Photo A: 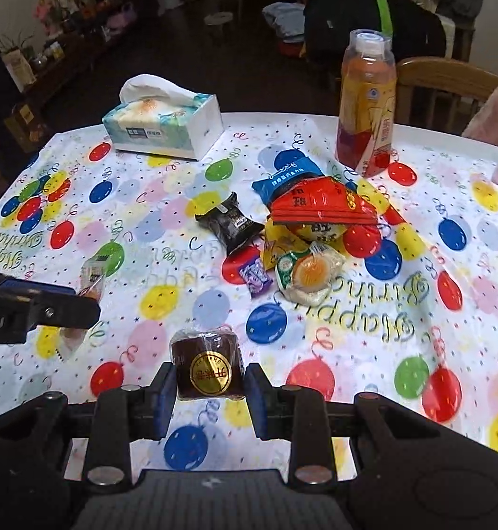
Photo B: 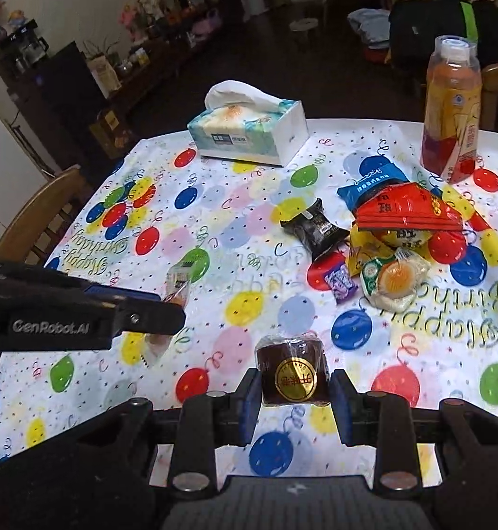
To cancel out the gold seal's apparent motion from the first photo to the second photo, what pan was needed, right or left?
right

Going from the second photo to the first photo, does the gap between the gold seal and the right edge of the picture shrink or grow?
grow

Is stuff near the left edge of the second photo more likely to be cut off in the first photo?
yes

